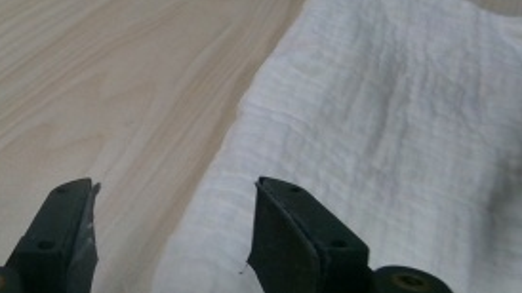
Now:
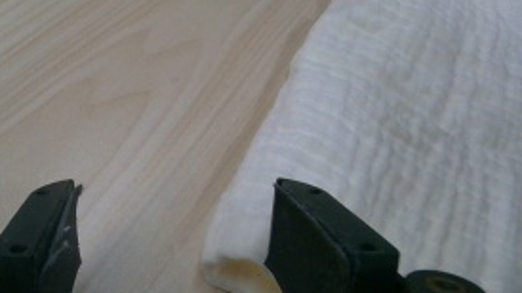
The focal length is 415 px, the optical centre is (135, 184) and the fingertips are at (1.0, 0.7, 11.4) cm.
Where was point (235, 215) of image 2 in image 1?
[178, 259]
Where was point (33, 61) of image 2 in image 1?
out of view
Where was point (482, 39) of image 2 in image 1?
[413, 80]
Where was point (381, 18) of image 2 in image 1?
[320, 63]
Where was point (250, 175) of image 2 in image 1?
[194, 219]
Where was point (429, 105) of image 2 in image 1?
[363, 145]
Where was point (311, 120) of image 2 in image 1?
[252, 164]
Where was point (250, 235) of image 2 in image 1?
[189, 280]
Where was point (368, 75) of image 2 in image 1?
[307, 118]
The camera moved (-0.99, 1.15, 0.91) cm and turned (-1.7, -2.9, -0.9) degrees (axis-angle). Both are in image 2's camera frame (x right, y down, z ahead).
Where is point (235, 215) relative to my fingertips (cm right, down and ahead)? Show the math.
Same point in image 1: (178, 259)
Lens distortion: small
Without the rotation = (178, 259) rotated by (1.7, 2.9, 0.9) degrees = (198, 248)
Parallax in x = 198 - 235 = -37 px
Pixels from centre = 198 - 135 = 63 px
Depth = (focal length × move right - pixels from centre × move ahead) / parallax = (415 × (-0.99) - 63 × 0.91) / (-37) = (-410.85 - 57.33) / (-37) = -468.18 / (-37) = 12.7 cm
Right of the camera = (x - centre x) × depth / focal length = (235 - 135) × 12.7 / 415 = 3.1 cm
Down from the camera = (y - centre y) × depth / focal length = (215 - 184) × 12.7 / 415 = 0.9 cm
Offset = (right, down, depth) - fingertips = (3.1, 0.9, 12.7) - (1.0, 0.7, 11.4) = (2.1, 0.2, 1.3) cm
Would the fingertips close on that exact spot? maybe
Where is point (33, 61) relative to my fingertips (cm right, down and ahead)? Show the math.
Same point in image 1: out of view, so can't triangulate
Depth ≈ 17.1 cm
Right of the camera = (x - centre x) × depth / focal length = (33 - 135) × 17.1 / 415 = -4.2 cm
Down from the camera = (y - centre y) × depth / focal length = (61 - 184) × 17.1 / 415 = -5.1 cm
Offset = (right, down, depth) - fingertips = (-4.2, -5.1, 17.1) - (1.0, 0.7, 11.4) = (-5.2, -5.8, 5.7) cm
Would the fingertips close on that exact spot? no
